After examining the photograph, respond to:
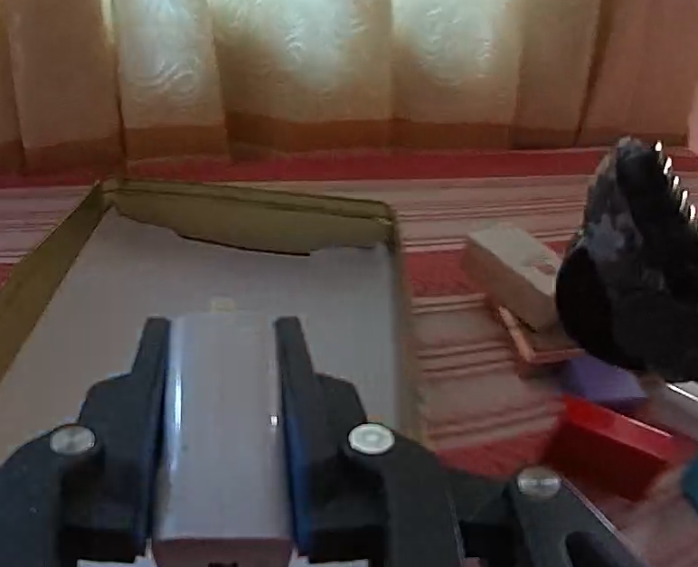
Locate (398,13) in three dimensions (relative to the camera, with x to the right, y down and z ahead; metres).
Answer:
(0.055, -0.248, 0.473)

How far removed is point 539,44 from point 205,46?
360 millimetres

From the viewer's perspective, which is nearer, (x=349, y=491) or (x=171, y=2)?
(x=349, y=491)

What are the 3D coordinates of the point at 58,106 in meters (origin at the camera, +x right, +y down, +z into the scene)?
(-0.240, -0.145, 0.397)

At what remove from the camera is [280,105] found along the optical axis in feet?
1.588

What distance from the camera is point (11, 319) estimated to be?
0.785 ft

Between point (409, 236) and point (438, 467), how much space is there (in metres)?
0.349

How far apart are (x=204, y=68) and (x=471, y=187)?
0.266m

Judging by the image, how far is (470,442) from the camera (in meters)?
0.263

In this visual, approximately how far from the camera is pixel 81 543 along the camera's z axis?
6.6cm

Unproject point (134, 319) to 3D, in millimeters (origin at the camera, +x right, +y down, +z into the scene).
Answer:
(-117, 22, 288)

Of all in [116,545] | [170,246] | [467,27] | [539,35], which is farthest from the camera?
[539,35]

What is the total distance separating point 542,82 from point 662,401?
1.330 ft

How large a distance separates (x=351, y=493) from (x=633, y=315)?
9.3 centimetres

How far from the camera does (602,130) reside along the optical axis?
632 millimetres

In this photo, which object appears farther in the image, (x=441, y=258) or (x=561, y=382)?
(x=441, y=258)

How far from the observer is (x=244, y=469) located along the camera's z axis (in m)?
0.083

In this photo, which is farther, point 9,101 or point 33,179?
point 33,179

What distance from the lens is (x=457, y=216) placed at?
0.459 m

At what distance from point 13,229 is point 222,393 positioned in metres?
0.352

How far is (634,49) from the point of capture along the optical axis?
1.850 feet

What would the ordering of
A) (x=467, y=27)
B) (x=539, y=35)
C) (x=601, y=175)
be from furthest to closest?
1. (x=539, y=35)
2. (x=467, y=27)
3. (x=601, y=175)

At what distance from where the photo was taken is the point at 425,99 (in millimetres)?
528
